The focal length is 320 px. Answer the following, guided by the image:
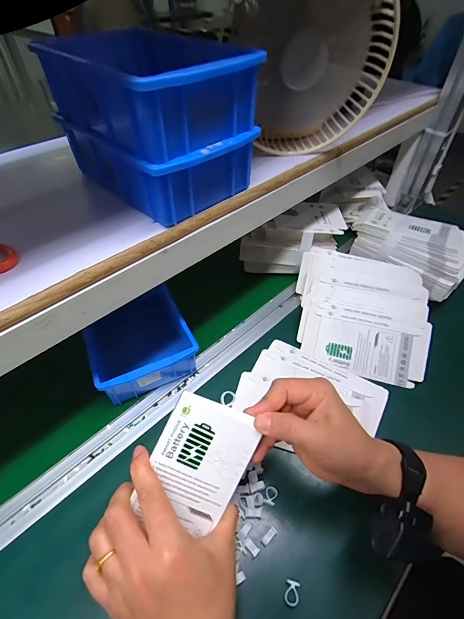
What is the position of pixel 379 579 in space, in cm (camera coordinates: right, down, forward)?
(14.2, 26.1, 30.8)

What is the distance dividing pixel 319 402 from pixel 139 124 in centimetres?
27.2

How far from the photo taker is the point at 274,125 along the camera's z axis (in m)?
0.434

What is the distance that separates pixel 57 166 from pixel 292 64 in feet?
1.126

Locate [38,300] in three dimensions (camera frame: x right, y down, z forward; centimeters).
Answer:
(-15.3, -0.7, 25.3)

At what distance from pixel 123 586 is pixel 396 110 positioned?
0.804m

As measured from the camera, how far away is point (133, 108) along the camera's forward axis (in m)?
0.243

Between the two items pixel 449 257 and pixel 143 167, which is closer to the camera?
pixel 143 167

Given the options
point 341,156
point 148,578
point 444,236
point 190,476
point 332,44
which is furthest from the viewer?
point 444,236

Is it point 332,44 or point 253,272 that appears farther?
point 253,272

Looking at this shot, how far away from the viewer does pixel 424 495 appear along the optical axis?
0.284 m

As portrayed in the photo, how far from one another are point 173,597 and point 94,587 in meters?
0.067

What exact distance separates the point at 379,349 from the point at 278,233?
0.248 m

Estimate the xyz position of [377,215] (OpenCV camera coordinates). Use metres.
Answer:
(0.259, -0.167, 0.568)

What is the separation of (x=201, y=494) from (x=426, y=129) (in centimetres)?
76.4

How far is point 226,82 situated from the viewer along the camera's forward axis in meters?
0.267

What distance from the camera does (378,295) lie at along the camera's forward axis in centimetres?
50.0

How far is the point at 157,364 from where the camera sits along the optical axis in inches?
15.66

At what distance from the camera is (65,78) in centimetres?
29.1

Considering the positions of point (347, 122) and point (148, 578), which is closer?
point (148, 578)

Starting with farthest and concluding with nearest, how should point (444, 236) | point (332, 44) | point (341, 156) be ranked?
point (444, 236) > point (341, 156) > point (332, 44)

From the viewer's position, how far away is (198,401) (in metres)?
0.269

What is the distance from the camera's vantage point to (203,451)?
0.266 metres
